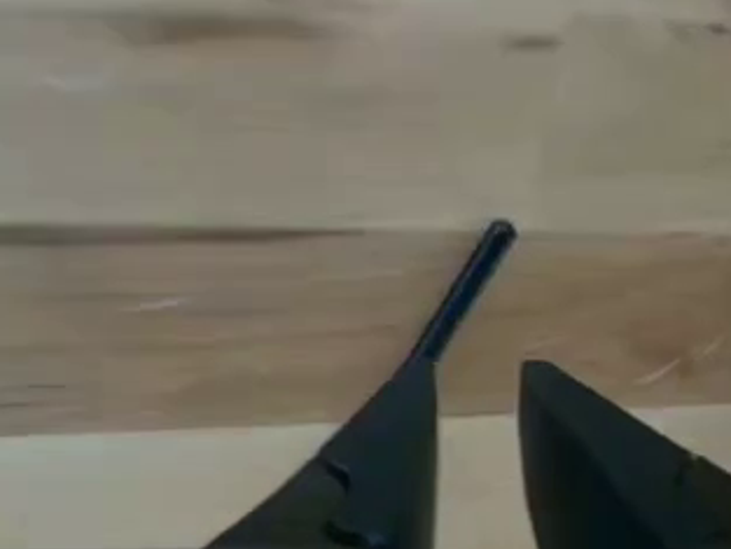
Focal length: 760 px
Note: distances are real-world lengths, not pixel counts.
Can you measure the spot at column 561, row 33 to the spot at column 461, row 538? Don't use digits.

Twelve centimetres.

Order the spot at column 159, row 66 and the spot at column 223, row 526 by distance to the camera: which is closest?

The spot at column 159, row 66.

Give me the range from the camera to the spot at column 491, row 424. Don't use digits.

Seventeen centimetres.

the depth at the spot at column 461, row 538? Don't use digits.

Nineteen centimetres.

How far is the spot at column 463, row 1 from where the picture was taken? Don't use digits.

Fourteen centimetres.

Which has more distance from the camera: the spot at column 533, row 461 or the spot at column 561, row 33?

The spot at column 561, row 33.

